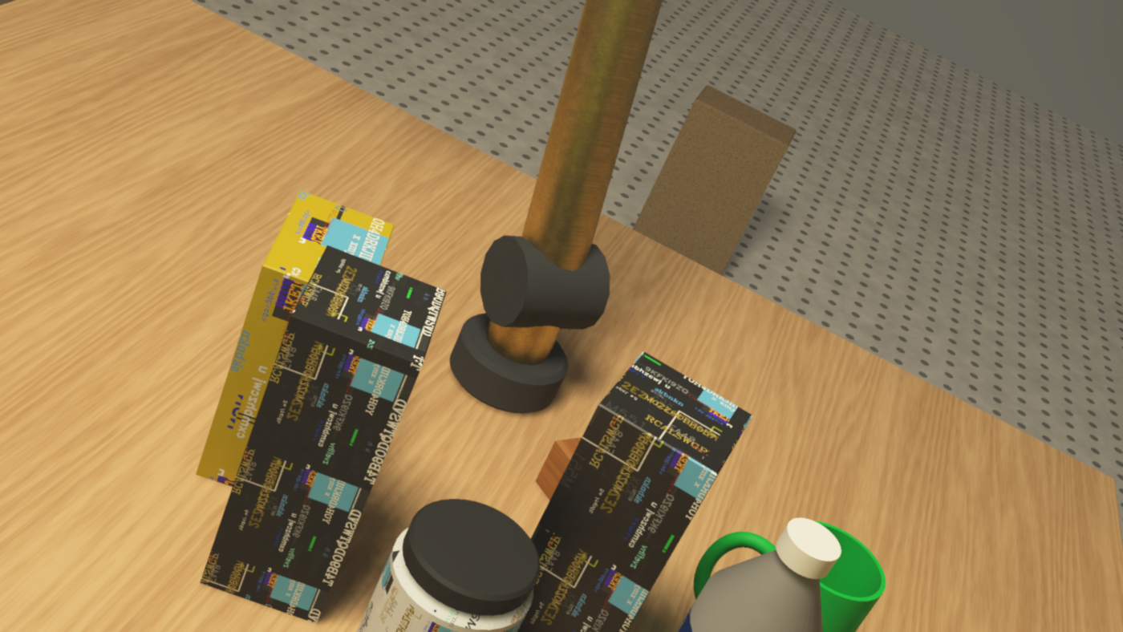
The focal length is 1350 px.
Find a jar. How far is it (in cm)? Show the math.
Location: (456, 573)
Endpoints: (386, 565), (539, 565)
Size in pixels = 539 - 386 = 153 px
Actual size ~ 8.0 cm
Depth = focal length * actual size / size in pixels = 1350 * 8.0 / 153 = 70.6 cm
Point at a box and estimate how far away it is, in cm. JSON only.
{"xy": [322, 432], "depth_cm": 69.5}
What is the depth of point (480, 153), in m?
1.342
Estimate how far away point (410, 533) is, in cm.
69.5
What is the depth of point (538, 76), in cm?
328.6
